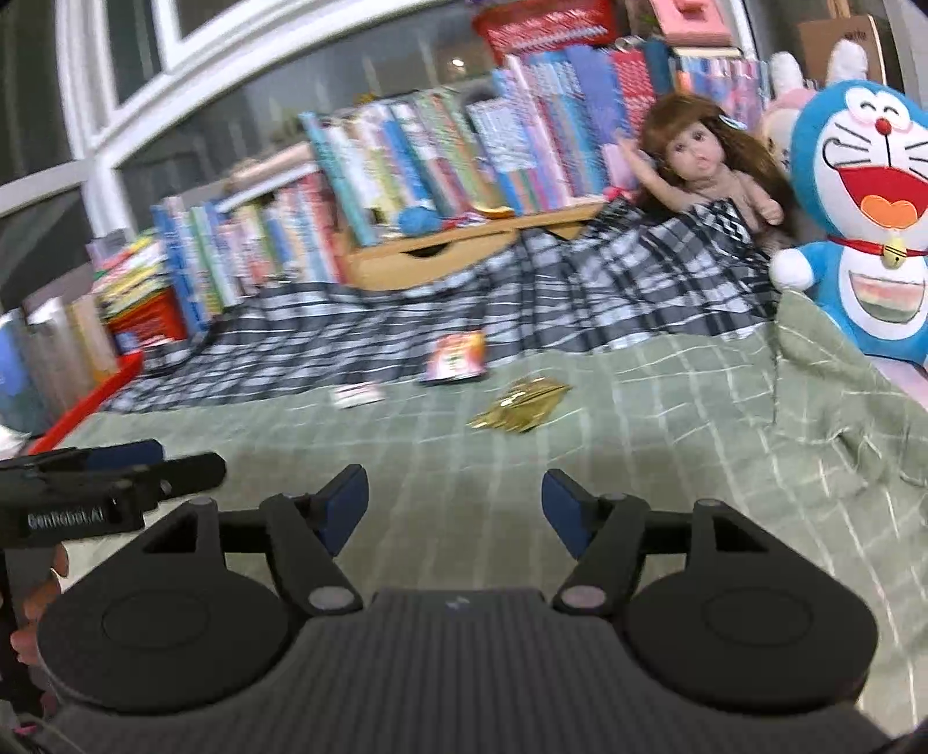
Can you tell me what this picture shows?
A black two-fingered gripper faces a bed-like surface with a green cover and a few small wrappers on it, with rows of books, a long-haired doll and a blue cartoon cat plush by the windows behind.
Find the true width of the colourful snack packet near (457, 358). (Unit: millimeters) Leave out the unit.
52
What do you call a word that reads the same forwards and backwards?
It is called a palindrome.
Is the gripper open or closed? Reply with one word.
Open
